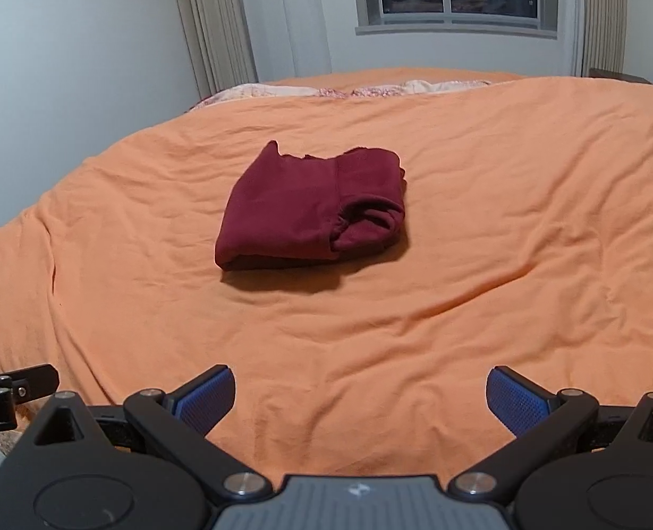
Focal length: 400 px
distance camera the spot at (x=541, y=149)
No need to be exact.
575 mm
Tell me how far into the scene the spot at (x=433, y=54) sits, measured from the camera. No need to be exact.
2336 mm
Estimate the distance between the camera and the spot at (x=136, y=209). No need to be exact.
684 mm
What is the depth value of the spot at (x=210, y=467)? No need to be exact.
63 mm
distance from camera to the spot at (x=366, y=196)? No need to be exact.
480 mm
Quick check: how far is the spot at (x=579, y=365) from the spot at (x=210, y=467)? No need to be exact.
342 mm
Compute the depth of the spot at (x=358, y=127) in camera coordinates. No need to be exact.
779 mm
